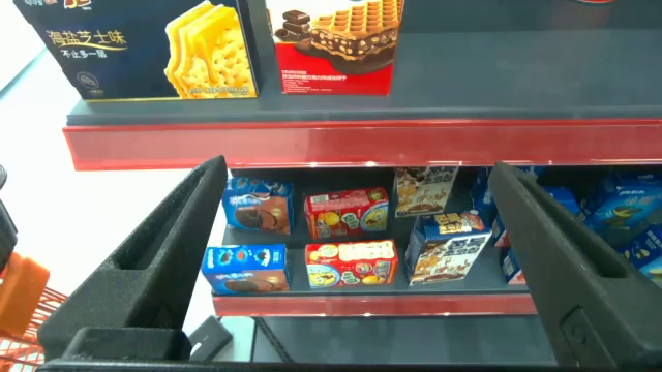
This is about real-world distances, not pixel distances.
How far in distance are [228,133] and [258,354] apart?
29.88 inches

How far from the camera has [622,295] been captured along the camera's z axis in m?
0.073

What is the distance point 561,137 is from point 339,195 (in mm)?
350

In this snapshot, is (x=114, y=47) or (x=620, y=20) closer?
(x=114, y=47)

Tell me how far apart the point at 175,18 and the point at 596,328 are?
0.911ft

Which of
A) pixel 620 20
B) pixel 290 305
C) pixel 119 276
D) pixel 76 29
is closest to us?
pixel 119 276

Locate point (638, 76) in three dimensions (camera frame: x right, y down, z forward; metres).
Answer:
(0.288, -0.106, 0.315)

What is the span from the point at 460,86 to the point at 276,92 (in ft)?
0.520

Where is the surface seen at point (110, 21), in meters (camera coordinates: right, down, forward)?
(-0.156, -0.120, 0.237)

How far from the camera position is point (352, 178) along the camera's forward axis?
2.061 ft

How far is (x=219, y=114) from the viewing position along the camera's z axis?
267 millimetres

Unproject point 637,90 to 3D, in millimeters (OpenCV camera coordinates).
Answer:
(274, -89, 300)

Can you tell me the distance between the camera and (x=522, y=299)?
581mm

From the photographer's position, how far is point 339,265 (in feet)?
1.796

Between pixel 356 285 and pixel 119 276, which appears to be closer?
pixel 119 276

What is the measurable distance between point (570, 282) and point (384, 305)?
21.52 inches

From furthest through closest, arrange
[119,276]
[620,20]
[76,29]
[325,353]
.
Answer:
[325,353], [620,20], [76,29], [119,276]

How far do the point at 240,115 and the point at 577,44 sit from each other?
0.351m

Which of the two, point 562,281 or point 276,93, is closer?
point 562,281

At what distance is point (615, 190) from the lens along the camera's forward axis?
50.1 cm

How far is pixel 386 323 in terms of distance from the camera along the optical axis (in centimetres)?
91.4

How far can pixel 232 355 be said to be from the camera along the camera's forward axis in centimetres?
93.7

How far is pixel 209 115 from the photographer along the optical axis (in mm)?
267
